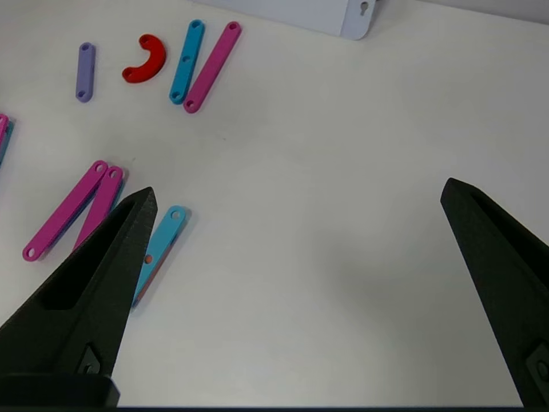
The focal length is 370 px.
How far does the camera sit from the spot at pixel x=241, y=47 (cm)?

The depth is 44.3cm.

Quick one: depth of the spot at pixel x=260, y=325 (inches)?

Depth: 13.1in.

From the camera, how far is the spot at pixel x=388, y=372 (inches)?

12.0in or so.

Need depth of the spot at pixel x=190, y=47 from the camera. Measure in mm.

It's 446mm away.

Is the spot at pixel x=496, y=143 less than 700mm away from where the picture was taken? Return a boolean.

true

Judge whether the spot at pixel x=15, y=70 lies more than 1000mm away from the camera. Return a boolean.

false

